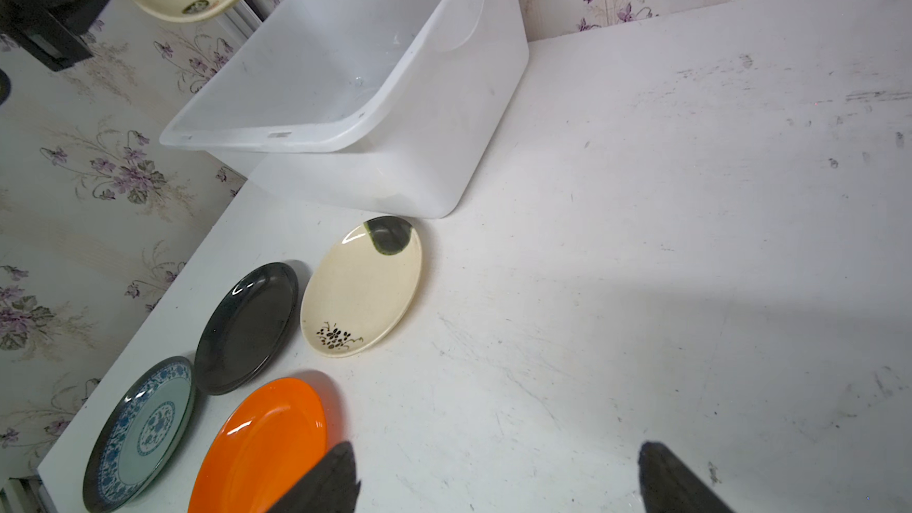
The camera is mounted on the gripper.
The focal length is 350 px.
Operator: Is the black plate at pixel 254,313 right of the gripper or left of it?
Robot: Left
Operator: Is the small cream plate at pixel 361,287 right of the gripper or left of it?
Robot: Left
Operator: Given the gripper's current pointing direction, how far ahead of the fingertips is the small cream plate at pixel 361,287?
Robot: ~0.264m
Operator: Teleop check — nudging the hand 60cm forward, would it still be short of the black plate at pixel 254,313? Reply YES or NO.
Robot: NO
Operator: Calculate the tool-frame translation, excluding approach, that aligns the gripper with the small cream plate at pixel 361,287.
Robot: Left 0.140m, down 0.107m
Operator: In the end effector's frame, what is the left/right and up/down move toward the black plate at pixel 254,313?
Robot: Left 0.289m, down 0.159m
